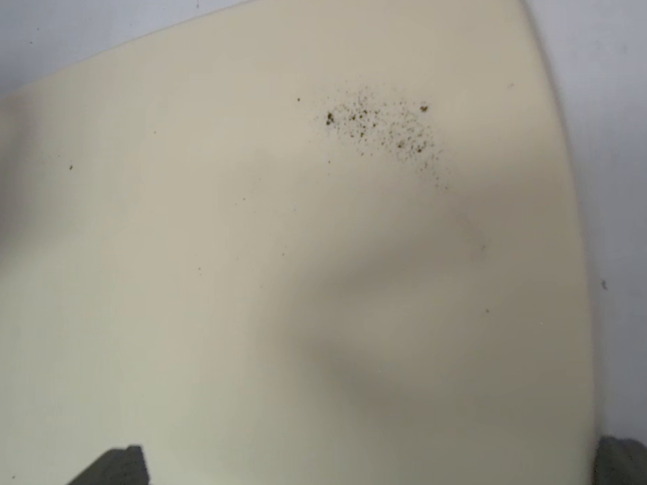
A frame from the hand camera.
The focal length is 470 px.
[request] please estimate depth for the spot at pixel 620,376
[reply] 0.10 m
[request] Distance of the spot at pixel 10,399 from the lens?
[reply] 0.19 m
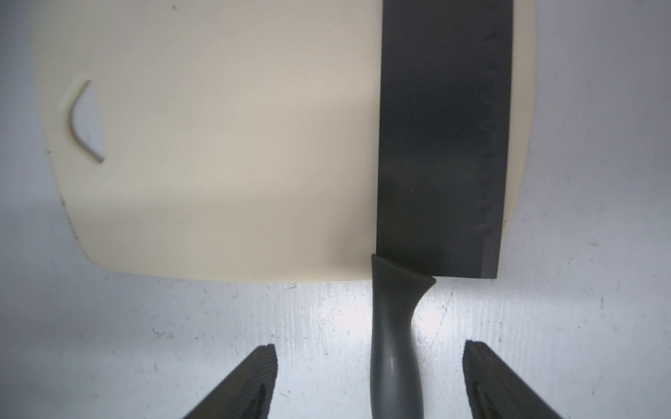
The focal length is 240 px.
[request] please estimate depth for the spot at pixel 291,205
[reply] 0.14 m
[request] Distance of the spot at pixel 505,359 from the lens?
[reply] 0.13 m
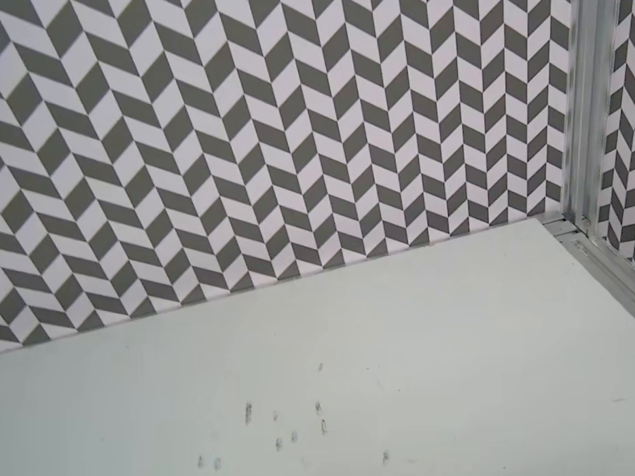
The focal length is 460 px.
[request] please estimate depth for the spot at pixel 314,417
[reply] 0.32 m
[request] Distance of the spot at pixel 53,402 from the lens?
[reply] 0.41 m
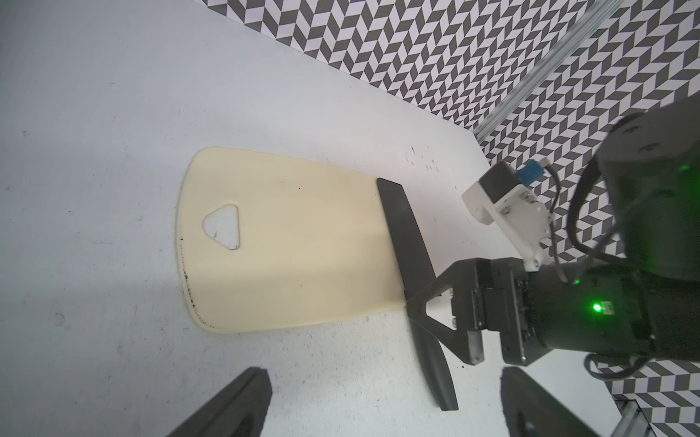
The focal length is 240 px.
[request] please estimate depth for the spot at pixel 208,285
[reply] 0.21 m
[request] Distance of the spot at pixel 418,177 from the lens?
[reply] 0.49 m
